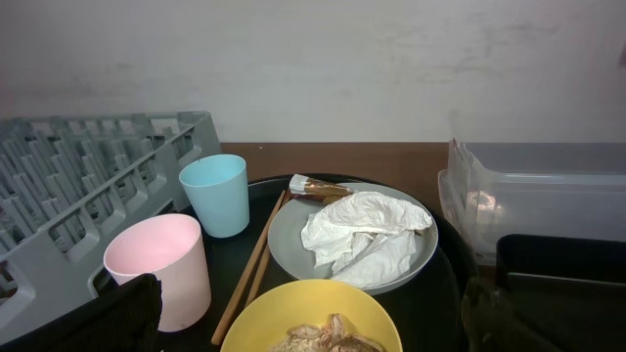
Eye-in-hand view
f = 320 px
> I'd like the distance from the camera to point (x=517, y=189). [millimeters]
273 mm
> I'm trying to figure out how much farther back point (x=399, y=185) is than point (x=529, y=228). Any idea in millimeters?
182 mm
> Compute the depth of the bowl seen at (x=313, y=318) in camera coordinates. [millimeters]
269 mm
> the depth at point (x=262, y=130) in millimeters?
655 mm
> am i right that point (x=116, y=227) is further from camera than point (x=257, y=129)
no
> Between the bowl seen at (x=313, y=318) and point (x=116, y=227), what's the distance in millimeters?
232 mm
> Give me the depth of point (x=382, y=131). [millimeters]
603 mm
